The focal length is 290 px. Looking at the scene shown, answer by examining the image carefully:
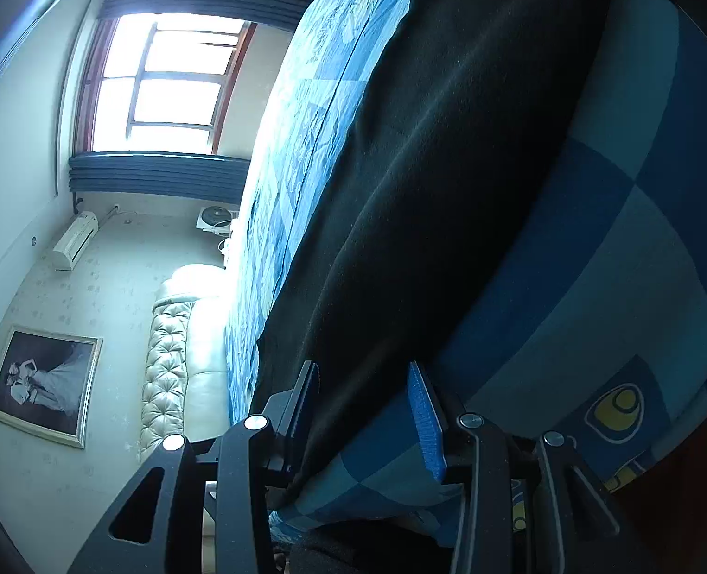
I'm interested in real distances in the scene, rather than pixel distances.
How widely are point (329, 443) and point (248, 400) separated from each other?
0.63m

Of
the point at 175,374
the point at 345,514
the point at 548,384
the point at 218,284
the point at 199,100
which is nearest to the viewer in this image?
the point at 548,384

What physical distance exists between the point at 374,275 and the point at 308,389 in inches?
2.33

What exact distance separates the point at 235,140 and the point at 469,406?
10.894 ft

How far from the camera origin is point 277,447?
7.2cm

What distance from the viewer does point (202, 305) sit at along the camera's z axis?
5.646ft

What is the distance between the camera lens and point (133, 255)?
2.19 metres

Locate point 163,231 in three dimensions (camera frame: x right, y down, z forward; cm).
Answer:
(-209.0, -62.3, 259.5)

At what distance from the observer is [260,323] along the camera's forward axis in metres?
0.53

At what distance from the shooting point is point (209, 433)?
111.5cm

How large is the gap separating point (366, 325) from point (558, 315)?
9.2 centimetres

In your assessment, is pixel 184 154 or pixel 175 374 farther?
pixel 184 154

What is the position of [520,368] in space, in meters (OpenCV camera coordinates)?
(0.058, 0.028, 0.084)

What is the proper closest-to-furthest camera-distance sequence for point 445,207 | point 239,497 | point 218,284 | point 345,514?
point 239,497 < point 445,207 < point 345,514 < point 218,284

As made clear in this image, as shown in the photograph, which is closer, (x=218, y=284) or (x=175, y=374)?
(x=175, y=374)

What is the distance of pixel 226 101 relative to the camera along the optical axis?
2333 mm

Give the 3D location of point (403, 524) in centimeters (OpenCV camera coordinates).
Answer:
(5.5, 27.4, 24.0)

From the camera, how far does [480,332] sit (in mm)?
99

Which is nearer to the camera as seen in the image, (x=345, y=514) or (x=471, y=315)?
(x=471, y=315)

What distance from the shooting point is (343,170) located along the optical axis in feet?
0.64

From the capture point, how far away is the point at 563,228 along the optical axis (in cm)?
7.0

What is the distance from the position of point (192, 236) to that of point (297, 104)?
2.71 meters

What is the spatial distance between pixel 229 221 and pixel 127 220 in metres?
1.42
